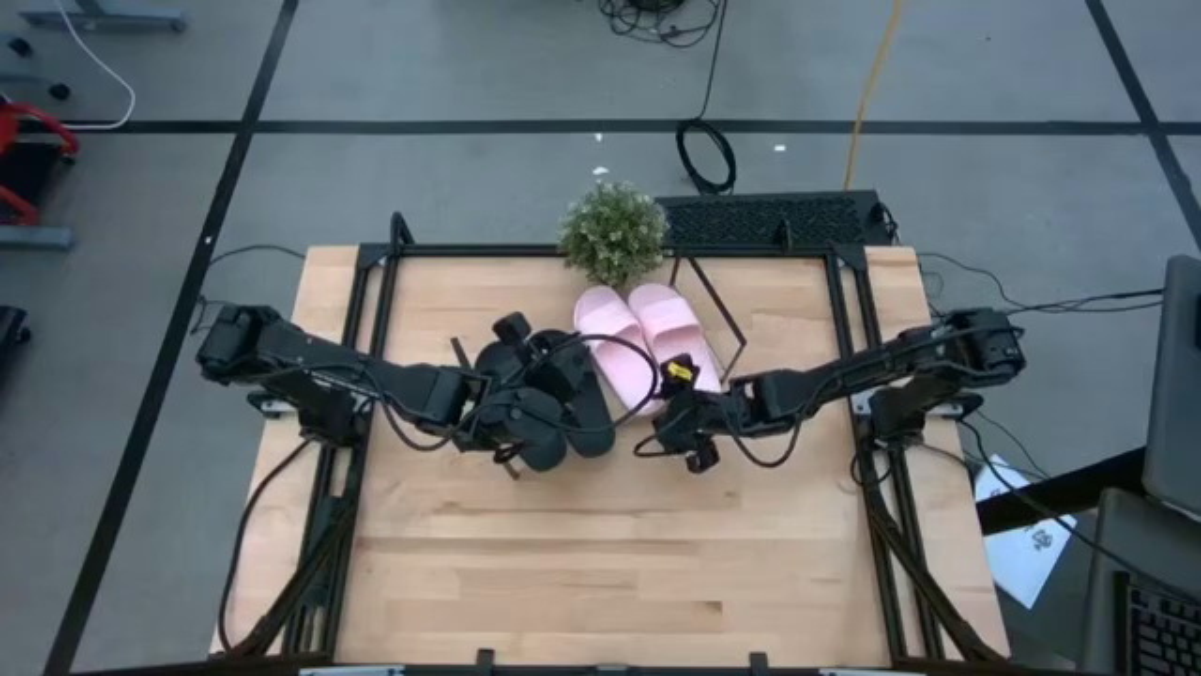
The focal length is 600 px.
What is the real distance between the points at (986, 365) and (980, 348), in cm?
2.0
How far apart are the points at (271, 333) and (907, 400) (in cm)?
82.8
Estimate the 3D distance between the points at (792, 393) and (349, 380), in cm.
52.8
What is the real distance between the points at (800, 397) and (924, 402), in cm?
20.2
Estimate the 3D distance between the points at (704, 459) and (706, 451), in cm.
1.2
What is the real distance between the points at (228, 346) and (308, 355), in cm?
10.5
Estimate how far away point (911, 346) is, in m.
0.677
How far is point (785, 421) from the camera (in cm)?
76.5
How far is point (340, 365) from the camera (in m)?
0.655
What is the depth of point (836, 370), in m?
0.732
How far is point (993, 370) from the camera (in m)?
0.670
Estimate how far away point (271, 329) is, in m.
0.646
